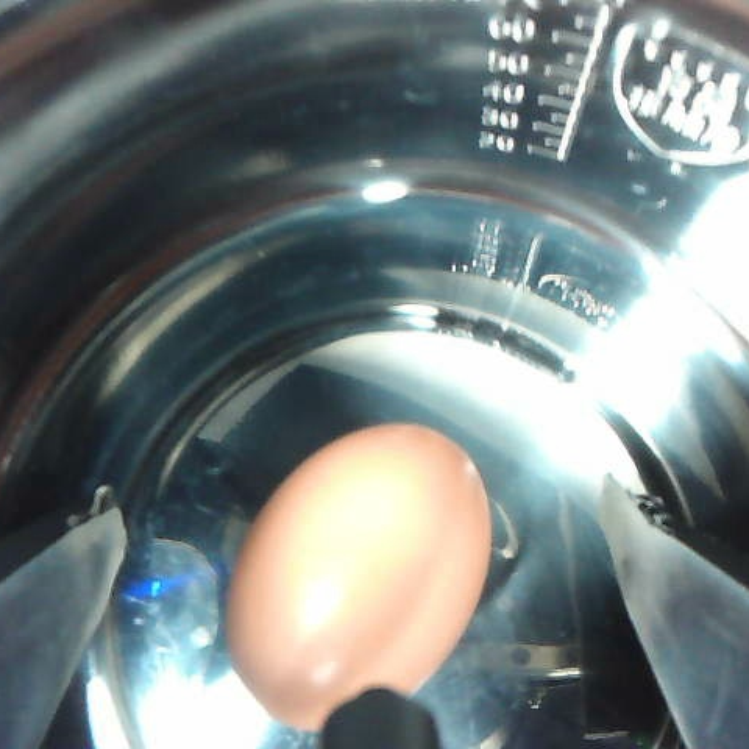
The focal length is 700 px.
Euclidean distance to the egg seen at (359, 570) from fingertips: 26 mm
